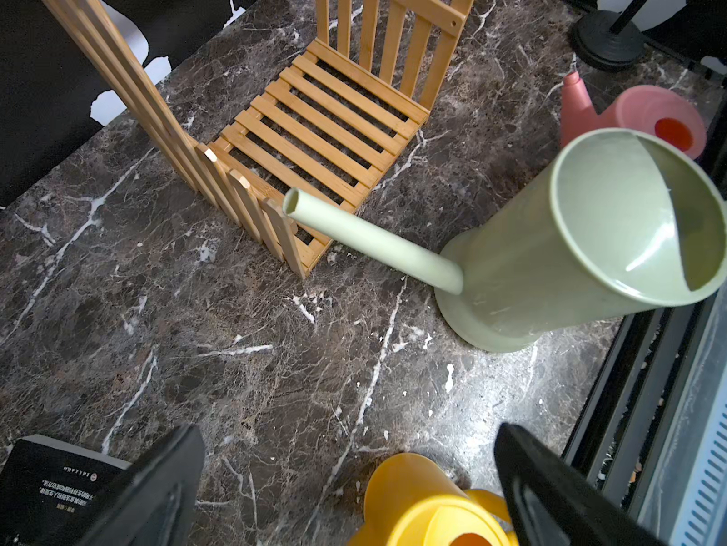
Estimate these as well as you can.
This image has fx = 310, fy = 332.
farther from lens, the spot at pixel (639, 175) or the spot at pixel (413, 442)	The spot at pixel (413, 442).
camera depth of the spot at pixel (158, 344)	34 centimeters.
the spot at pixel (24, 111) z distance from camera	34 centimeters.
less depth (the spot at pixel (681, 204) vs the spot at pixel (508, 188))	The spot at pixel (681, 204).
